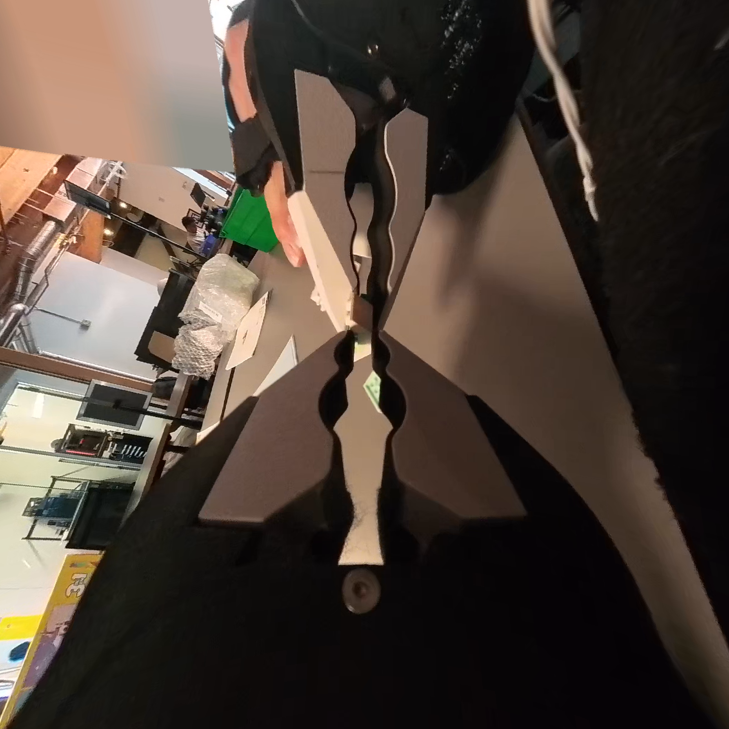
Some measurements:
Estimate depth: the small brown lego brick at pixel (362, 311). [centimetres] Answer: It's about 15 cm away.
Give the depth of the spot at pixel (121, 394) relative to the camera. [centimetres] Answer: 193 cm.
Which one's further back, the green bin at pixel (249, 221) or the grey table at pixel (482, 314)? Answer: It would be the green bin.
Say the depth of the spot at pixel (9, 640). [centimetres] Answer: Maybe 401 cm.
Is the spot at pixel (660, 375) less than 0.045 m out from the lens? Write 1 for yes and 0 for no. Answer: 0
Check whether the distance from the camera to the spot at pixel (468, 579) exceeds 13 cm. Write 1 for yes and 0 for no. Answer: 0
